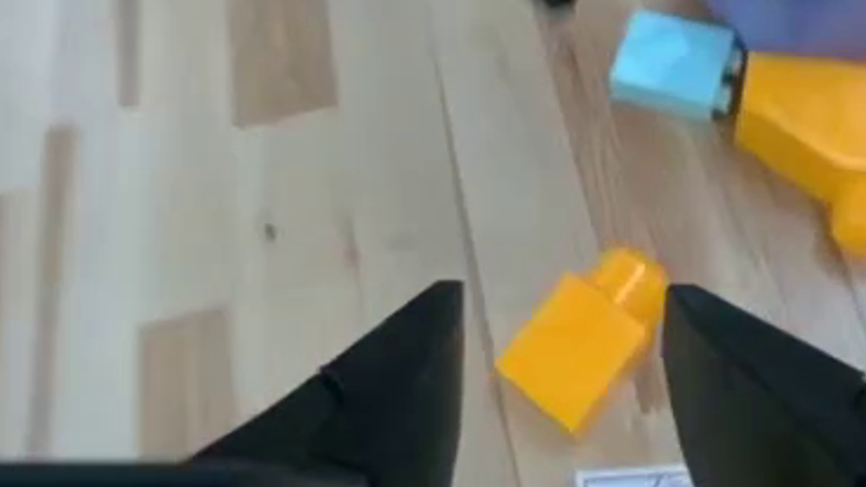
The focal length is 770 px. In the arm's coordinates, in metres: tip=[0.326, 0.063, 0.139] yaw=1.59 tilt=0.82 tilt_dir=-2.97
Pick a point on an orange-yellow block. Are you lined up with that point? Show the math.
Orange-yellow block: at (575, 351)
Going straight down, the gripper lands at: (610, 446)
Gap right in the picture ≈ -0.009 m
Gap up in the picture ≈ 0.024 m
Picture right, in the arm's axes = (cos(yaw), sin(yaw)) = (cos(1.59), sin(1.59)) = (-0.019, 1.000)
Picture up, in the arm's axes = (-sin(yaw), cos(yaw)) = (-1.000, -0.019)
Move = gap right * picture right + gap up * picture up = -0.009 * (-0.019, 1.000) + 0.024 * (-1.000, -0.019) = (-0.024, -0.009) m
Target = tip + move = (0.326, 0.063) + (-0.024, -0.009) = (0.302, 0.054) m
Length of the move = sqrt((-0.024)^2 + (-0.009)^2) = 0.026 m
Lined up (within 0.02 m)? 0.026 >= 0.02, so no
